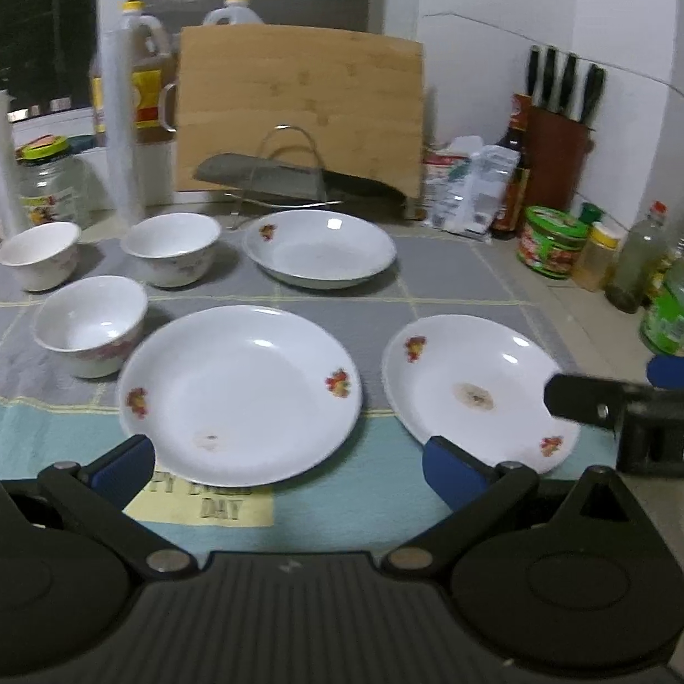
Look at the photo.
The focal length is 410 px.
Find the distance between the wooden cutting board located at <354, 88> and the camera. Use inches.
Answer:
19.5
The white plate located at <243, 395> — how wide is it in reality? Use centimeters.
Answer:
18.0
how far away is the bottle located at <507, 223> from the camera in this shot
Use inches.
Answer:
22.6
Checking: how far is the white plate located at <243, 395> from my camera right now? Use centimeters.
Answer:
32.5
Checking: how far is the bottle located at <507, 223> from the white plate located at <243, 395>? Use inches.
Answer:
20.2
